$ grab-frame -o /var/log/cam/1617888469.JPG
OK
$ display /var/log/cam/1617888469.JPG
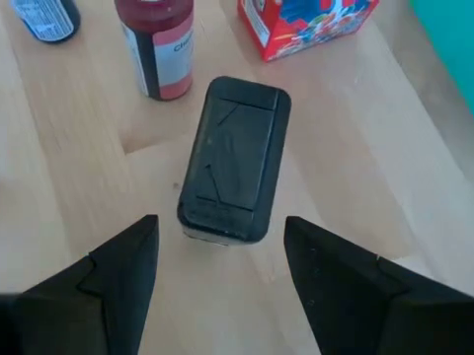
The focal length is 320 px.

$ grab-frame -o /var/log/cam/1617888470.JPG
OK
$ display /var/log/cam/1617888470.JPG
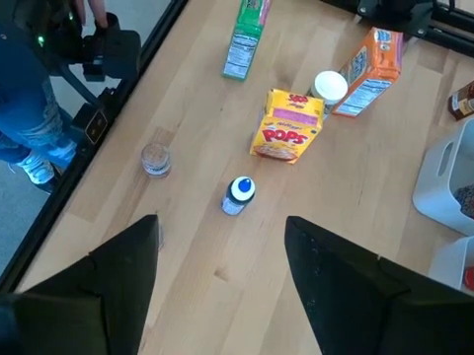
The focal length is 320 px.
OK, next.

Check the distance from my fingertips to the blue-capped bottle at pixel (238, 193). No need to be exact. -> 0.28 m
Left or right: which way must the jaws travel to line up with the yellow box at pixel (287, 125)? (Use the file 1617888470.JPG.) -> right
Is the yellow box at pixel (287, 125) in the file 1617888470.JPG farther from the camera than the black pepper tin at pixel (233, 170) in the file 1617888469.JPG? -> yes
